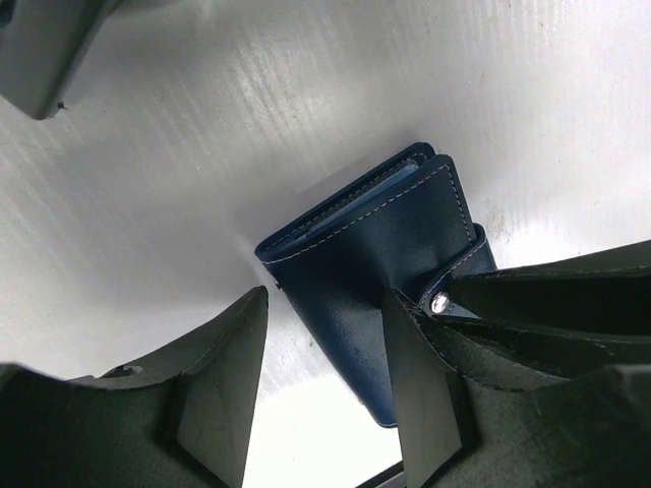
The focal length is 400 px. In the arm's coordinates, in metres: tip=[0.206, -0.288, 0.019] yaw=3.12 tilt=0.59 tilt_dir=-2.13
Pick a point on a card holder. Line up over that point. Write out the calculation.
Card holder: at (371, 255)
Going straight down, the gripper lands at: (323, 296)
Offset right in the image ~ 0.019 m
Offset up in the image ~ 0.014 m
Image right, in the arm's axes = (cos(yaw), sin(yaw)) = (cos(3.12), sin(3.12)) = (-1.000, 0.022)
Image up, in the arm's axes = (-sin(yaw), cos(yaw)) = (-0.022, -1.000)
Move = offset right * image right + offset up * image up = 0.019 * (-1.000, 0.022) + 0.014 * (-0.022, -1.000) = (-0.019, -0.014) m
Target = tip + move = (0.206, -0.288) + (-0.019, -0.014) = (0.187, -0.302) m
Distance to move = sqrt((-0.019)**2 + (-0.014)**2) = 0.024 m
Lined up already (within 0.02 m)? 0.024 >= 0.02, so no
